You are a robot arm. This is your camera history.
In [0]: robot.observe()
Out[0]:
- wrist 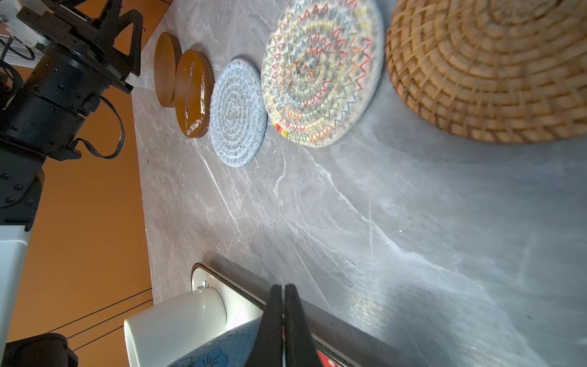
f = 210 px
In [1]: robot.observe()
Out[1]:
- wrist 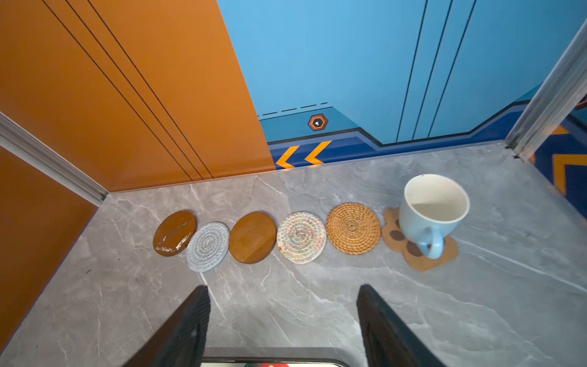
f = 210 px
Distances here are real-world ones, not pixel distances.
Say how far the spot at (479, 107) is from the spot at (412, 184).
28.2 cm

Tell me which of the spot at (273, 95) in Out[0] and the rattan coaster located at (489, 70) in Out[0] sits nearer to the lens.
the rattan coaster located at (489, 70) in Out[0]

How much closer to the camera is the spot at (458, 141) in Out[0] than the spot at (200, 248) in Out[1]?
36.4 cm

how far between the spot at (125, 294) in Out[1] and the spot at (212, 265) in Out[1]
20.6 cm

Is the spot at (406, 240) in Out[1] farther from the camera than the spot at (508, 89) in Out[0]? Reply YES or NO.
YES

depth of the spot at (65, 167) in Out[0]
51.2 cm

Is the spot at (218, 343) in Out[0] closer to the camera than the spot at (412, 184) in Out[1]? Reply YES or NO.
YES

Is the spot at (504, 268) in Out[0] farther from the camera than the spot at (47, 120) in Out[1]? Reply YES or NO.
NO

